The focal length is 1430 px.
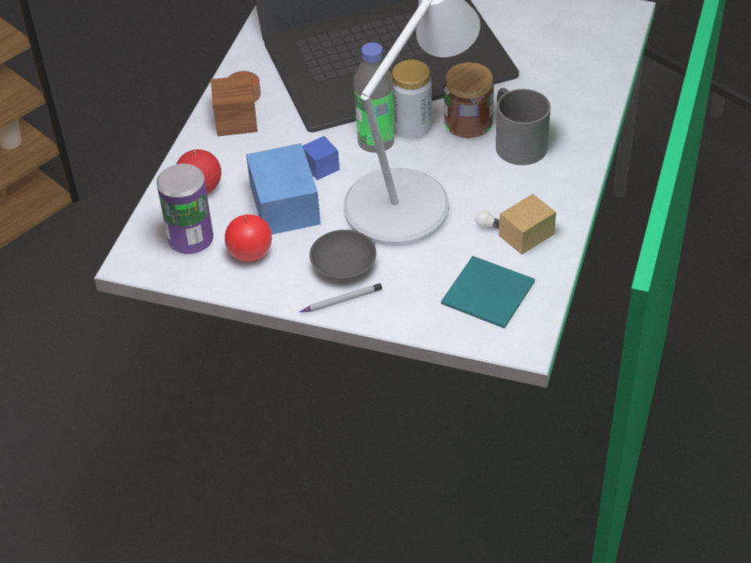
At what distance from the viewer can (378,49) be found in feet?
6.77

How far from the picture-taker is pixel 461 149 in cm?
217.3

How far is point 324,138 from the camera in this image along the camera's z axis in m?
2.14

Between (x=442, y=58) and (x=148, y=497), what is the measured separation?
1084 millimetres

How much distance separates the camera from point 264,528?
2752mm

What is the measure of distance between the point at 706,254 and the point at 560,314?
135.0cm

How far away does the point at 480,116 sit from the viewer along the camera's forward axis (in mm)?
2155

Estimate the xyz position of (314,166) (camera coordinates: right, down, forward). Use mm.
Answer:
(-90, -171, 2119)

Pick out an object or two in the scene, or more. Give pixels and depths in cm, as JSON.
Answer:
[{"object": "box", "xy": [284, 188], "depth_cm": 203.1}, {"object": "bowl", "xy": [343, 254], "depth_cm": 202.8}]

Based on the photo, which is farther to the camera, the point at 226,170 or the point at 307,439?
the point at 307,439

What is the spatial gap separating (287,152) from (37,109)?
5.605 feet

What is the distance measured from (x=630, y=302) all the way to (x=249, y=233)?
0.56m

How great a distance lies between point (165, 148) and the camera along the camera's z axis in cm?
349.8

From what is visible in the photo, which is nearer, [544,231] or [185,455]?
[544,231]

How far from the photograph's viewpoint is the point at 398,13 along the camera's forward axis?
2.38m

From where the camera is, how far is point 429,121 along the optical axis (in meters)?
2.18

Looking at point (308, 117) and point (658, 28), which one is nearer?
point (308, 117)

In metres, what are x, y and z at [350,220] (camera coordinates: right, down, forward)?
(-0.036, -0.088, 2.058)
